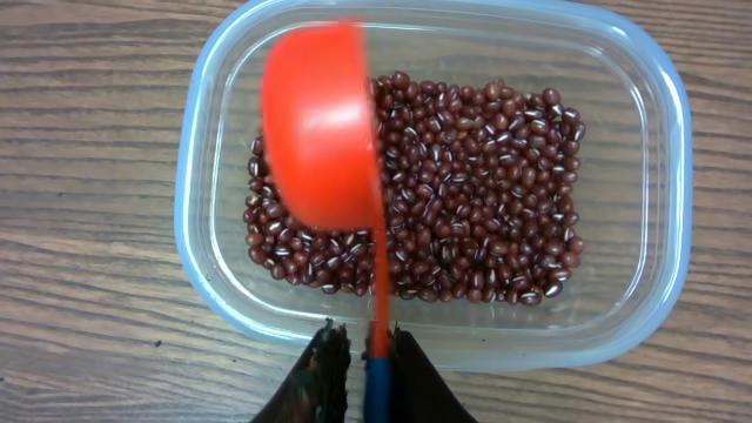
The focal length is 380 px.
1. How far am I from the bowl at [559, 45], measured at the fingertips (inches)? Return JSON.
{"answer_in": 7.2}
